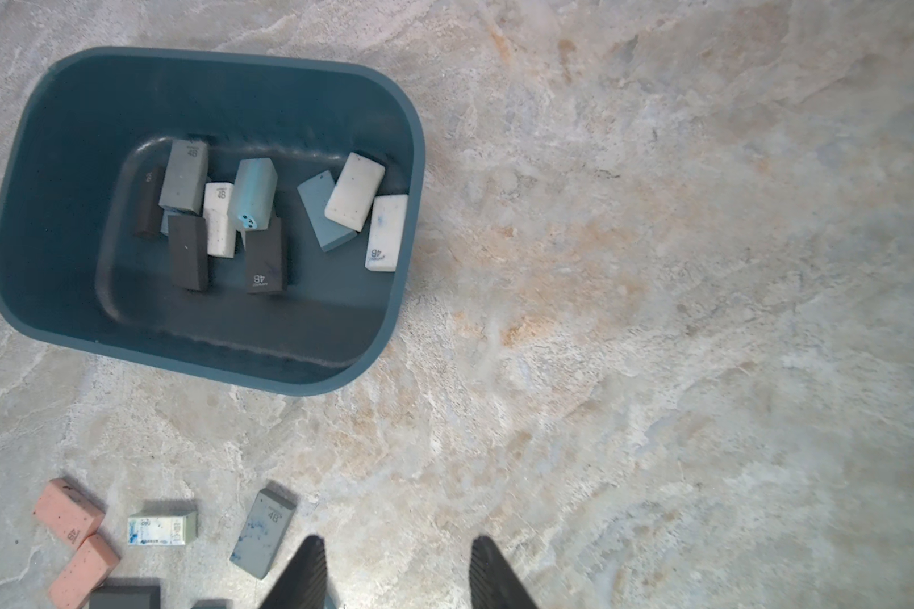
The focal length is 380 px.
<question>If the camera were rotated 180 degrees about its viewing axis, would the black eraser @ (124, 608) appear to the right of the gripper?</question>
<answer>Yes</answer>
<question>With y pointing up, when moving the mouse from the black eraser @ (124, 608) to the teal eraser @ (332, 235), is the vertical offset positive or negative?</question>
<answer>Positive</answer>
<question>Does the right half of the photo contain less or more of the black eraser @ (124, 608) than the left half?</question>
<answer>Less</answer>
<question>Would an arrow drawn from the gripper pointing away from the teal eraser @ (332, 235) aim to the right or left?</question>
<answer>Right</answer>
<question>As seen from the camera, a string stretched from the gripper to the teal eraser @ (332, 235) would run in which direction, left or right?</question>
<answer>Left</answer>
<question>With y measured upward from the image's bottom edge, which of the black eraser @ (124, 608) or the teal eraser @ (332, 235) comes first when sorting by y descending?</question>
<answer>The teal eraser</answer>
